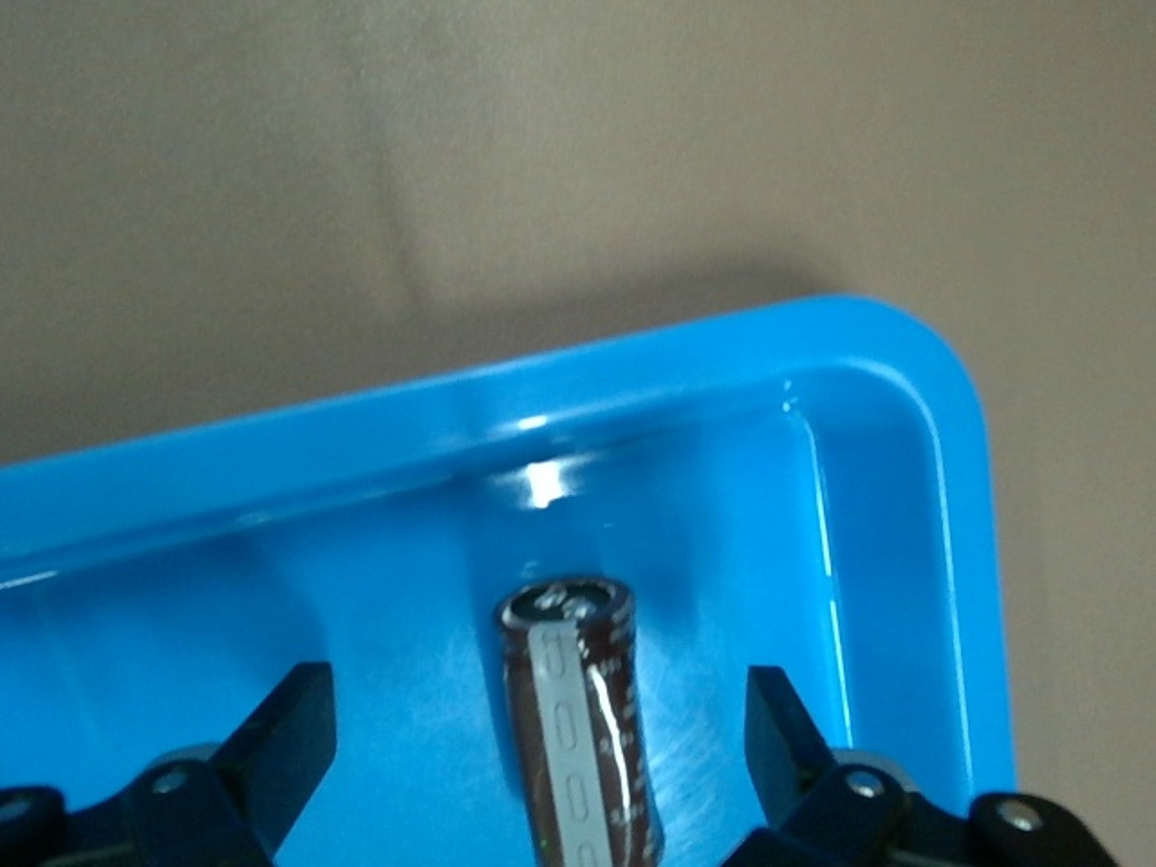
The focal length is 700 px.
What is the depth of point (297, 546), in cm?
14.7
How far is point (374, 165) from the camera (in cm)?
14.3
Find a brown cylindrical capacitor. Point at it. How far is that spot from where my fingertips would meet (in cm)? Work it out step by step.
Where the fingertips would meet: at (539, 705), depth ~ 16.4 cm
Brown cylindrical capacitor: at (568, 627), depth ~ 13.4 cm
Ahead = object depth - fingertip depth = 13.4 - 16.4 = -3.0 cm
Right of the fingertips ~ 0.7 cm
Down from the fingertips ~ -2.6 cm
Total distance = sqrt(ahead**2 + right**2 + down**2) = sqrt((-3.0)**2 + 0.7**2 + (-2.6)**2) = 4.0 cm
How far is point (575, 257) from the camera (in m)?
0.15
